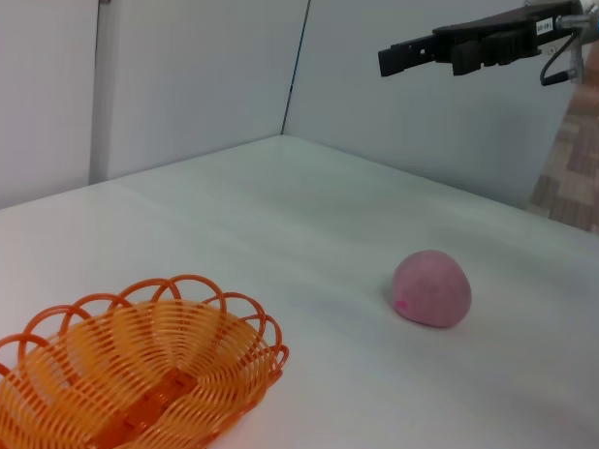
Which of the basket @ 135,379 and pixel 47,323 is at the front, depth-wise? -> The basket @ 135,379.
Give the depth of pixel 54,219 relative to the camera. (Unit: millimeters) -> 534 mm.
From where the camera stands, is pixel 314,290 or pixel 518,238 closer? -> Pixel 314,290.
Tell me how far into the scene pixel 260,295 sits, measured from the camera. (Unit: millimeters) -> 484 mm.
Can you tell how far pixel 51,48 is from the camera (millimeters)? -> 520 mm.
